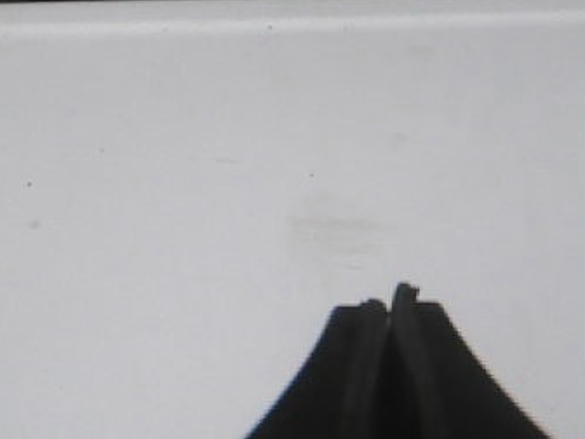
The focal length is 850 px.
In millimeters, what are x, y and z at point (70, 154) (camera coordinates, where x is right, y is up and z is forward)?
(-97, 29, 390)

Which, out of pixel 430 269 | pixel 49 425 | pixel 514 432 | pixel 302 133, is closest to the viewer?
pixel 514 432

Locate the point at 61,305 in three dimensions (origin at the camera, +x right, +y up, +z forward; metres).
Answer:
(-0.093, -0.034, 0.363)

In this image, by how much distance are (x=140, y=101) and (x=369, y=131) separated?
0.107 m

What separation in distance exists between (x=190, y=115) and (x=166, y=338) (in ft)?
0.343

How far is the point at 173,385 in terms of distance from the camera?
35.0 centimetres

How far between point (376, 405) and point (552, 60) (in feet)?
1.149

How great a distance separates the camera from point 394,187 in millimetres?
385

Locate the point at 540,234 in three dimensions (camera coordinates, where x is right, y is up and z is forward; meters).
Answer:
(0.111, -0.007, 0.376)

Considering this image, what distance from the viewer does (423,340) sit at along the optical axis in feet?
0.351

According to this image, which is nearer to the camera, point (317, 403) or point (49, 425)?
point (317, 403)

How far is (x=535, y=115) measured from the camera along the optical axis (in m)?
0.400

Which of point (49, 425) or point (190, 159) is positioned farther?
point (190, 159)

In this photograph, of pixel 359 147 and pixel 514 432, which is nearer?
pixel 514 432

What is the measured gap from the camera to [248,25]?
42.0cm

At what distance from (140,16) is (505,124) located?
0.607 ft

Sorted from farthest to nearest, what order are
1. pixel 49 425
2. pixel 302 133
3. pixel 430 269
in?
1. pixel 302 133
2. pixel 430 269
3. pixel 49 425

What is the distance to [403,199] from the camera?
0.383 meters

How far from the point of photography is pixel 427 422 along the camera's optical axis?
85 millimetres

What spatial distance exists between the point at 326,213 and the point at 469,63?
0.108 m

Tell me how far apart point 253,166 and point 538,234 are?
13.2 cm

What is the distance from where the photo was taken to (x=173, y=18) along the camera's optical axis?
42.1 centimetres

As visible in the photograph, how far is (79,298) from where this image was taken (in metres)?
0.364
